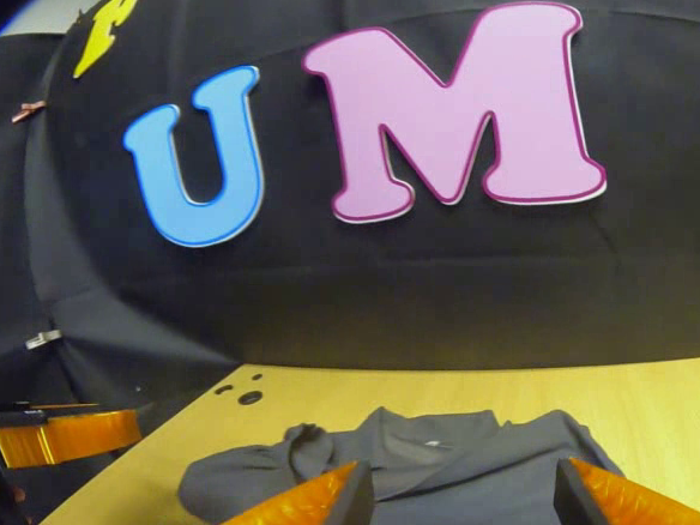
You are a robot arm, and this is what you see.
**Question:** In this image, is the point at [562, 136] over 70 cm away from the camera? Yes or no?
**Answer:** No.

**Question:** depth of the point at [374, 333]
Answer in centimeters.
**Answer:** 65.8 cm.

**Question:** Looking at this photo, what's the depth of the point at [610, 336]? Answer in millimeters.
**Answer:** 487 mm.

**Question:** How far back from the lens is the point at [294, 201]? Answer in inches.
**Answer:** 22.8 in.

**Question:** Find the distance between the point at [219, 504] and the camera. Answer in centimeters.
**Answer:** 39.4 cm.

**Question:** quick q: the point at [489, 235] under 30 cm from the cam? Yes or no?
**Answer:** No.

